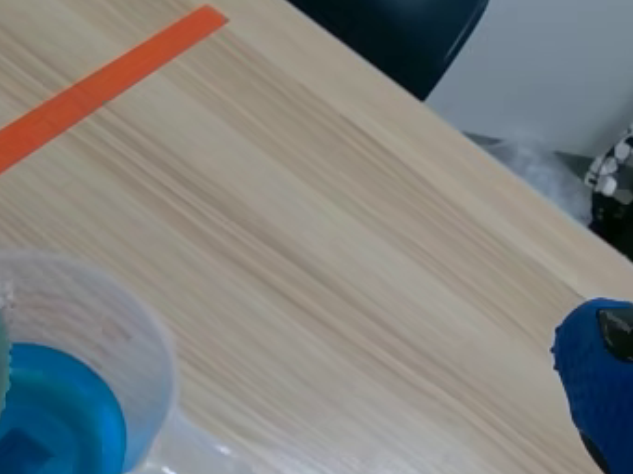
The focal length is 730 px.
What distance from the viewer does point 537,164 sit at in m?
1.799

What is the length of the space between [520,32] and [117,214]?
4.263ft

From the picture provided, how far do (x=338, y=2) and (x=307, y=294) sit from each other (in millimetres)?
353

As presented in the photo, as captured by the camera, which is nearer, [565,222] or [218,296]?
[218,296]

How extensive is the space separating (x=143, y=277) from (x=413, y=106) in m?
0.269

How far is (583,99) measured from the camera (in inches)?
67.04

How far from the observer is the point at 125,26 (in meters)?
0.472

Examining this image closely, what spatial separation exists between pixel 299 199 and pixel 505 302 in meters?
0.150

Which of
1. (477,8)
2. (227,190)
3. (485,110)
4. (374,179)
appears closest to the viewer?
(227,190)

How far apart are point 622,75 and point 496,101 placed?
29.2 centimetres

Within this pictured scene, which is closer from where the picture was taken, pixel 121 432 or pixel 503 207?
pixel 121 432

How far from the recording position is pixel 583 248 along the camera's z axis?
0.539 metres

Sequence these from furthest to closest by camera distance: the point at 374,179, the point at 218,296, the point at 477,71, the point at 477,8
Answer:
the point at 477,71, the point at 477,8, the point at 374,179, the point at 218,296

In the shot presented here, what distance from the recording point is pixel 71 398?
292 mm

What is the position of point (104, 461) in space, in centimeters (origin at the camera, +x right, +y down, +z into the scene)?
(-8.4, 8.9, 28.4)

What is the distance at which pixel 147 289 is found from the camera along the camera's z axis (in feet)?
1.198

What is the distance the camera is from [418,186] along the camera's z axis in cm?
50.0

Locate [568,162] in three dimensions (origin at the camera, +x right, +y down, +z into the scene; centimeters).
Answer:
(65.3, -19.1, 187.3)

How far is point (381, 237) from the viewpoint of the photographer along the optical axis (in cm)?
45.5

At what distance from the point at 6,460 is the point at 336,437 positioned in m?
0.153

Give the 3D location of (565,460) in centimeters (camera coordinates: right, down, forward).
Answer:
(14.6, 13.0, 40.9)

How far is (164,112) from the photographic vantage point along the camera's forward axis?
0.441 meters

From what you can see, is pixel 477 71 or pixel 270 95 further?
pixel 477 71
